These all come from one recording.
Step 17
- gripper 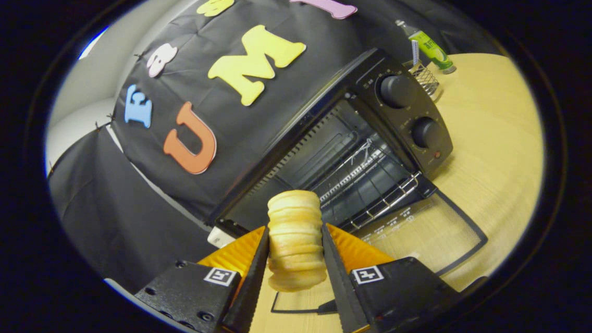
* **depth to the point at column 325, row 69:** 487 mm
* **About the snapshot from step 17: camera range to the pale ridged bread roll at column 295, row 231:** 123 mm
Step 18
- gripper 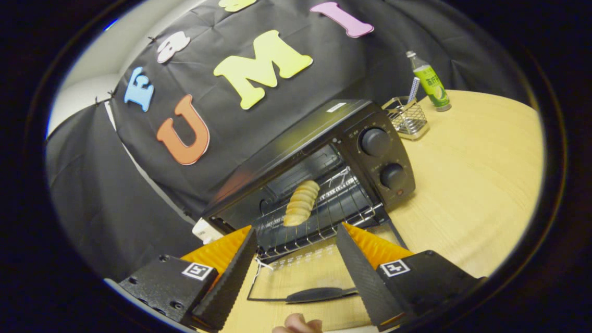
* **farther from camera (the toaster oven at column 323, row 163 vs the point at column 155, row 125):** The point at column 155, row 125
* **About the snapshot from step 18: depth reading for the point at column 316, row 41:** 504 mm
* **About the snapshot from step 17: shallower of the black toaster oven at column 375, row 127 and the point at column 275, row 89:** The black toaster oven at column 375, row 127
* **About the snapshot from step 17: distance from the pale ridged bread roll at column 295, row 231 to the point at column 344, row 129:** 297 mm
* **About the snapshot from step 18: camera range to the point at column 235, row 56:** 574 mm
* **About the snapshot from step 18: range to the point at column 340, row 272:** 197 mm
